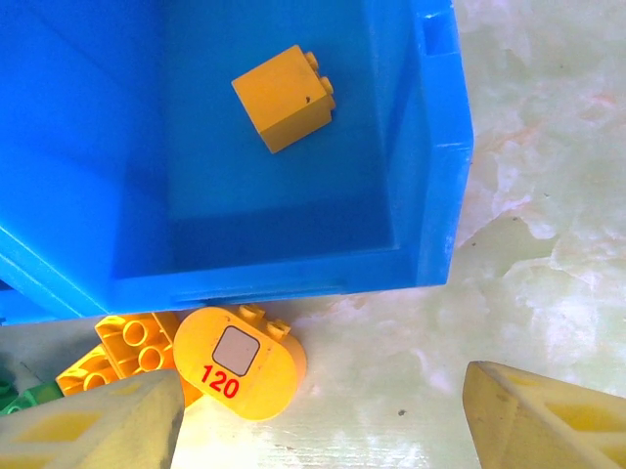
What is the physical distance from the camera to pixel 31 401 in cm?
18.0

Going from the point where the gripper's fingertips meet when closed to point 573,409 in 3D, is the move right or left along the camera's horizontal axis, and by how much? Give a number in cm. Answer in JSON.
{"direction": "right", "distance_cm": 4.6}

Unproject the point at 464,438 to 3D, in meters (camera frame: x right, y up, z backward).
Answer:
(0.074, -0.102, -0.189)

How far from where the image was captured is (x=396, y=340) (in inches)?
7.84

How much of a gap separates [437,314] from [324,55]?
159 mm

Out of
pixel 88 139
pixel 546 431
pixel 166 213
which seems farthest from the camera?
pixel 166 213

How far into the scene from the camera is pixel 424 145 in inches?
4.07

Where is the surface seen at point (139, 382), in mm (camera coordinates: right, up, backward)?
(-38, -32, -82)

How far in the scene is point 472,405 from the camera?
0.088 metres

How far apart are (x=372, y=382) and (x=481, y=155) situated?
0.441ft

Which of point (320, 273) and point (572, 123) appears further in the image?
point (572, 123)

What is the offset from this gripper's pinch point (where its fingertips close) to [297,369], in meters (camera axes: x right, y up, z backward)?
(-0.010, -0.027, -0.087)

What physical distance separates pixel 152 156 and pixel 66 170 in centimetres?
6.5

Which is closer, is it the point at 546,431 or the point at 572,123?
the point at 546,431

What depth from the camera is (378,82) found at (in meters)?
0.211

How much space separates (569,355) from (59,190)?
240 millimetres

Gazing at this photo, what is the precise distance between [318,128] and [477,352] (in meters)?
0.147

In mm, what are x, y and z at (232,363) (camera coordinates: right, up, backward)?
(-39, -60, -177)

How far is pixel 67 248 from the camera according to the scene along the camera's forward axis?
143 millimetres

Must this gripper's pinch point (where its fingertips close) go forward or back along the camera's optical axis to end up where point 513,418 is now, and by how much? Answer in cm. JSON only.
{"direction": "back", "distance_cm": 2.2}

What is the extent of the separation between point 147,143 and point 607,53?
0.831 feet

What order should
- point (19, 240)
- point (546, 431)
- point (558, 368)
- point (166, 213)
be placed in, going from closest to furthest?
1. point (546, 431)
2. point (19, 240)
3. point (558, 368)
4. point (166, 213)

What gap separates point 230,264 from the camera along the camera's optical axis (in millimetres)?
212

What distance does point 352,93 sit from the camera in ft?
0.708

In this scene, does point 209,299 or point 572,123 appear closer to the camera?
point 209,299

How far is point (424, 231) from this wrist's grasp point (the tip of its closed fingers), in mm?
58

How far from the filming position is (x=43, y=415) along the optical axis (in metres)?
0.069
